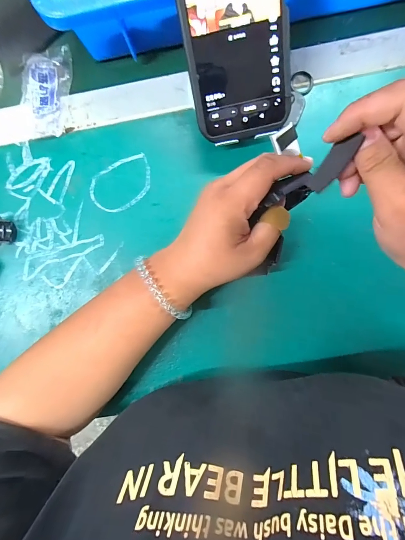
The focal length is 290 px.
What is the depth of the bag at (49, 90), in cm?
29.9
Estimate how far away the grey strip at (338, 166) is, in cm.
17.5
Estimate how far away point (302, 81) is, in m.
0.285
